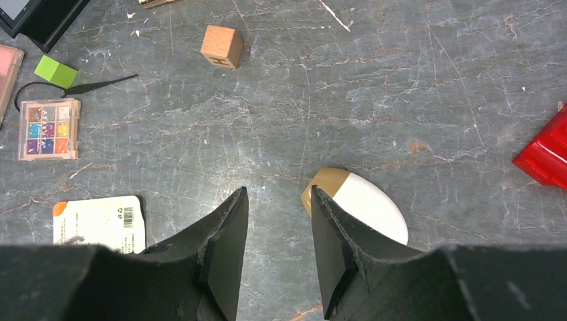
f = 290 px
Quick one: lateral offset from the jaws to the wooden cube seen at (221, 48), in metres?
Roughly 0.058 m to the left.
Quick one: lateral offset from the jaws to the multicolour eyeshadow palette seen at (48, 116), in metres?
Roughly 0.268 m to the left.
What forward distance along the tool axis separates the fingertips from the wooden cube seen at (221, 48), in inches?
7.2 in along the approach axis.
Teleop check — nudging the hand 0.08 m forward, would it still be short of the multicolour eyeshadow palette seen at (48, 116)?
Yes.
